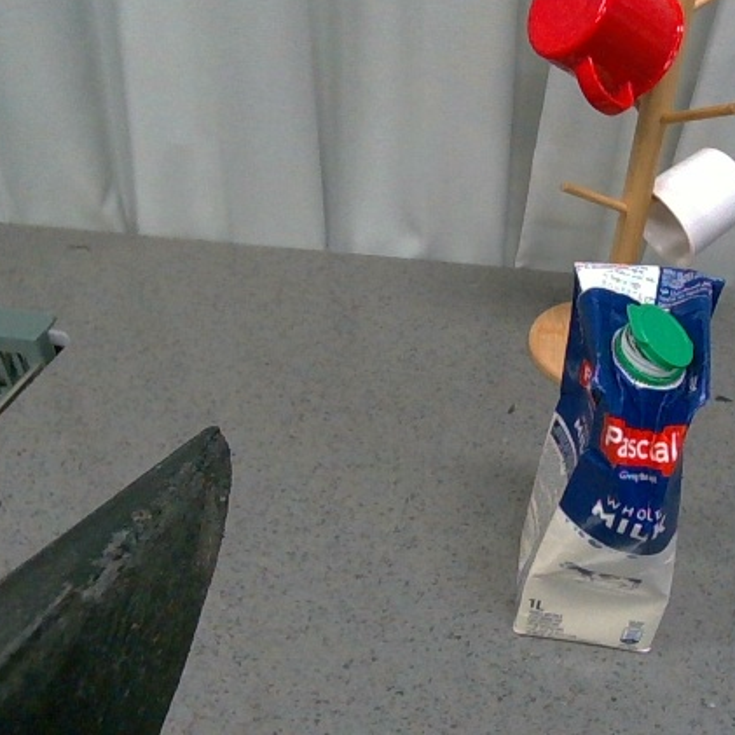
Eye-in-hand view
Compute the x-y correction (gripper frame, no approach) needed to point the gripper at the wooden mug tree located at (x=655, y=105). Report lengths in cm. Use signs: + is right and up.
(12.9, -3.5)
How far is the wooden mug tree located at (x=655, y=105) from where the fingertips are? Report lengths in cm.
42.2
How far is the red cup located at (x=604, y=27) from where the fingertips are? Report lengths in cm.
36.0
